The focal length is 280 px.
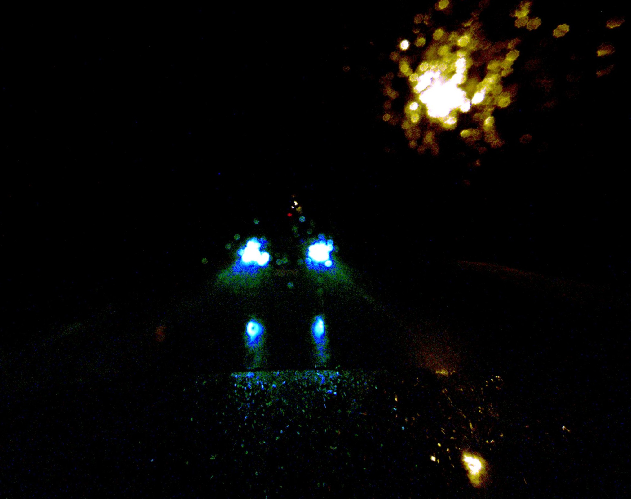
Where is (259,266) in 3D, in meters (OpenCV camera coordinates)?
(-1.13, 0.35, 5.66)

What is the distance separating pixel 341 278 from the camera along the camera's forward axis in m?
8.19

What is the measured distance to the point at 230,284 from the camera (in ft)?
24.0

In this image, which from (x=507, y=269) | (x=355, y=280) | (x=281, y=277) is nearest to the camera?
(x=281, y=277)

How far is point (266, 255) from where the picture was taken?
230 inches

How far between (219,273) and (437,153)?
12534 mm

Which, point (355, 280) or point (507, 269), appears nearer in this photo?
point (355, 280)

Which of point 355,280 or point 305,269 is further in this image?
point 355,280

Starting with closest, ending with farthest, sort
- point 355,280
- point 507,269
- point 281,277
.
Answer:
point 281,277 < point 355,280 < point 507,269

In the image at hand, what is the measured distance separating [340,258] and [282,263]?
664 cm

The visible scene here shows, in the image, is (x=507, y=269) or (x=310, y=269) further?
(x=507, y=269)

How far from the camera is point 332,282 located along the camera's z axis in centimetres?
769

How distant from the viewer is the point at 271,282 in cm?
583

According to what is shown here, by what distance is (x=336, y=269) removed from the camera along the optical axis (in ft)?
31.2

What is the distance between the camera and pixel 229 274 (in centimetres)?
881

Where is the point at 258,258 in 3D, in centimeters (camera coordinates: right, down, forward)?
(-119, 19, 580)

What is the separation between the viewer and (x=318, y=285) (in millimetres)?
6063

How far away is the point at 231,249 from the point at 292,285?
1116cm

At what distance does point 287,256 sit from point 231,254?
8758mm

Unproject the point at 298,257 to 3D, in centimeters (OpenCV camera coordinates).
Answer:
(-34, 16, 588)

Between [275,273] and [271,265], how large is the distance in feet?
0.65

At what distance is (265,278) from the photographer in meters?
5.67

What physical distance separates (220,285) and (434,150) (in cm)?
1347
